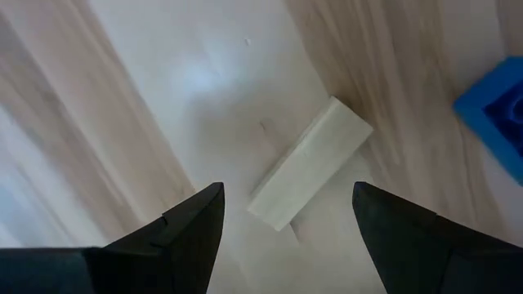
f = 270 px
Along whichever side is longest, how long is the pale tan block?
(A) 304 mm (B) 156 mm (C) 80 mm (D) 41 mm

C

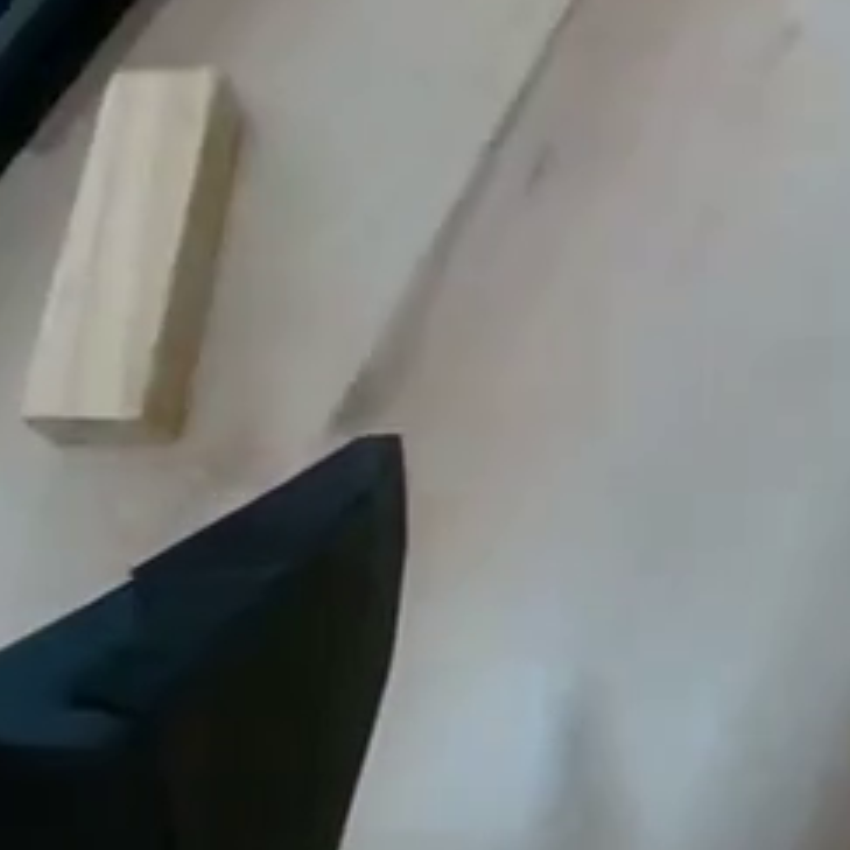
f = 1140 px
Along whichever side is longest, how long is the tan block?
(A) 79 mm (B) 25 mm (C) 45 mm

A

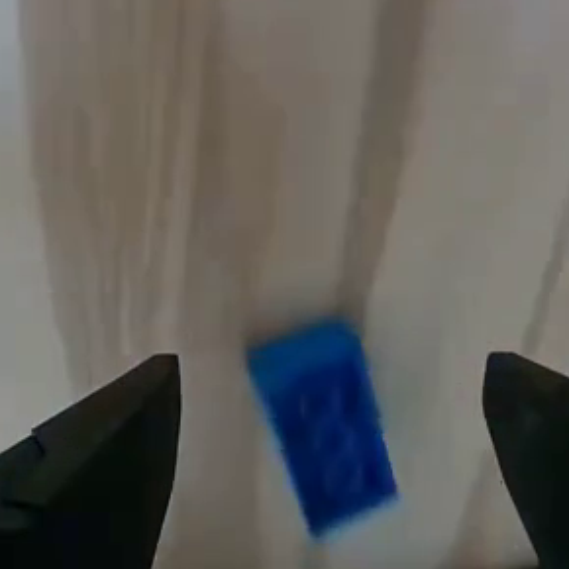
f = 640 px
Along whichever side is longest, how long is the blue block?
(A) 31 mm (B) 68 mm

B

